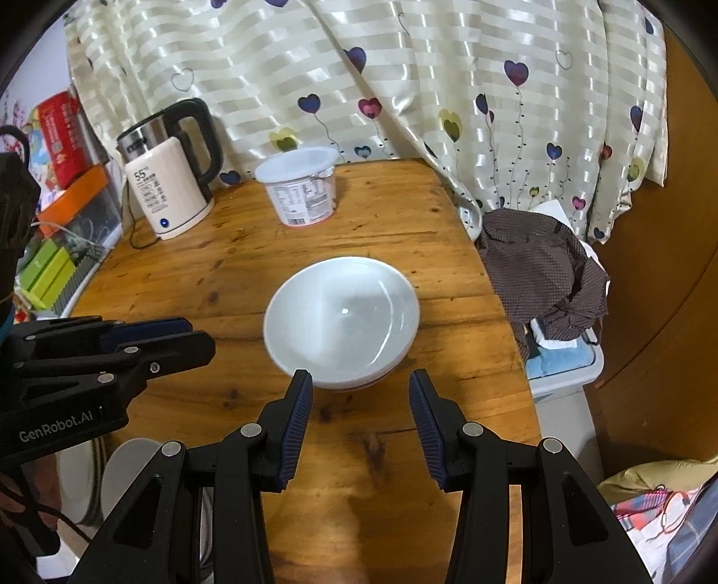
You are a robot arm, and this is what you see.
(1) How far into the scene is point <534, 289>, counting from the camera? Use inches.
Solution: Roughly 19.5 inches.
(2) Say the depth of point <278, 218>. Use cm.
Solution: Roughly 40.2 centimeters.
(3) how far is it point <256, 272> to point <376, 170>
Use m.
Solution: Roughly 0.307 meters.
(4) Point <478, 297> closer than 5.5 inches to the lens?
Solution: Nope.
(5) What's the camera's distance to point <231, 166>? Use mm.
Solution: Roughly 498 millimeters.
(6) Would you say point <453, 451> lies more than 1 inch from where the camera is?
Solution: Yep.
